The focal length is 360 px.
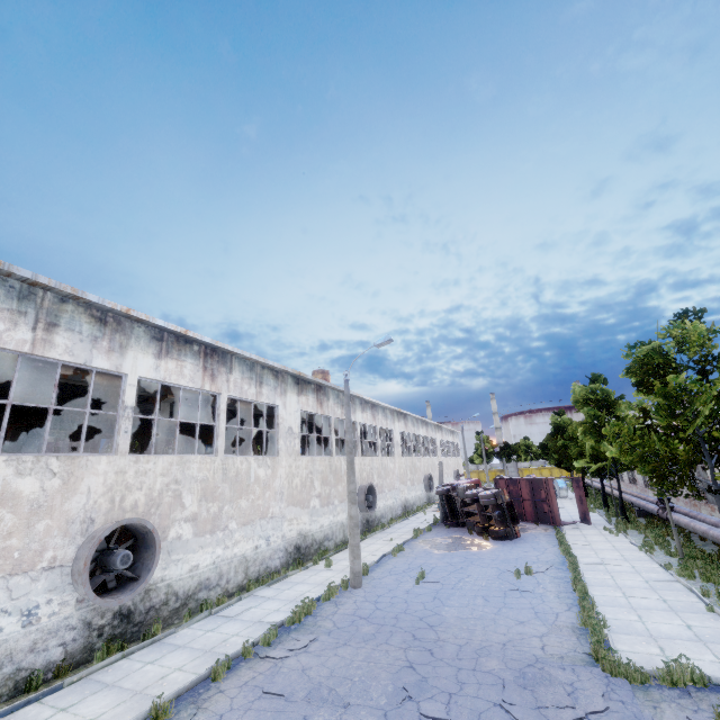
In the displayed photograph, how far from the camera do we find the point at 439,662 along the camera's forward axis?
28.4 ft

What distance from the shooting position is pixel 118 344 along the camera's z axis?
11852 mm

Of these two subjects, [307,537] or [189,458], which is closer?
[189,458]

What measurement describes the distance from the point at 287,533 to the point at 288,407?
6336mm

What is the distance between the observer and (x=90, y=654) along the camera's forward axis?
9.70m

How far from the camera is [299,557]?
1808 centimetres

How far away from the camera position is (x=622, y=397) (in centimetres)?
2434

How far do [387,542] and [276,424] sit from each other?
10.8 m

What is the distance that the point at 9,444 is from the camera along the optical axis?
20.6 meters

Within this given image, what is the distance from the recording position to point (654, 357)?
12.8 meters

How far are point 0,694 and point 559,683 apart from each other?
40.2 feet

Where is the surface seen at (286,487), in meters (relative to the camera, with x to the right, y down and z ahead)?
(-3.79, 6.56, 18.50)

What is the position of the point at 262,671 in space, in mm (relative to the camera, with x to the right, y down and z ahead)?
(-2361, 7547, 8734)

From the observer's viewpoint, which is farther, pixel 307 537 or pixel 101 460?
pixel 307 537

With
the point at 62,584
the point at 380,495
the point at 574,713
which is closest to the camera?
the point at 574,713

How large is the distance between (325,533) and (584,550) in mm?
13556

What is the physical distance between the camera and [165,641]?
1064cm

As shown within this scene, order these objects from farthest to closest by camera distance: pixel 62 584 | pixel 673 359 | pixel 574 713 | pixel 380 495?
pixel 380 495 → pixel 673 359 → pixel 62 584 → pixel 574 713

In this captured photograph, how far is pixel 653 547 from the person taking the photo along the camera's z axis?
1708cm

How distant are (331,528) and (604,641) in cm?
1522

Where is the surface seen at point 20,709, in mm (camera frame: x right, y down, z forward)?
(-7357, 7577, 7809)

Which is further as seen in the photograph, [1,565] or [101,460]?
[101,460]

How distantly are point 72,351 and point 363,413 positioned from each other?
21.1m
